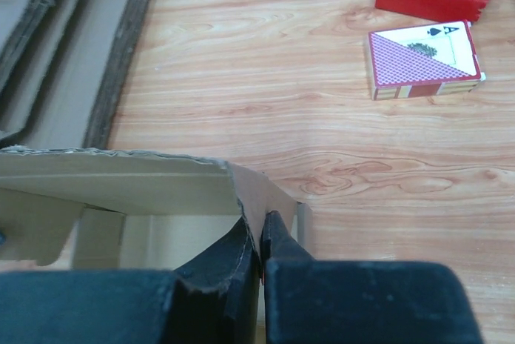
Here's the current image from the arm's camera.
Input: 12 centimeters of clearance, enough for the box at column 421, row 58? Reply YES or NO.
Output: YES.
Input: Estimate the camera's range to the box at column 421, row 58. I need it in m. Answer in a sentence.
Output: The box at column 421, row 58 has a depth from the camera of 0.288 meters.
